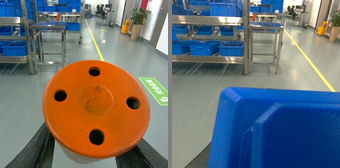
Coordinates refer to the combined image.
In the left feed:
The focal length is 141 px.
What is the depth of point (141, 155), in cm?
6.6
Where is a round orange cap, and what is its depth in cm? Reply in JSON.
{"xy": [95, 108], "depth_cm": 6.4}
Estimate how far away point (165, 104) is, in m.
1.766
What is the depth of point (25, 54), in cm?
219.5
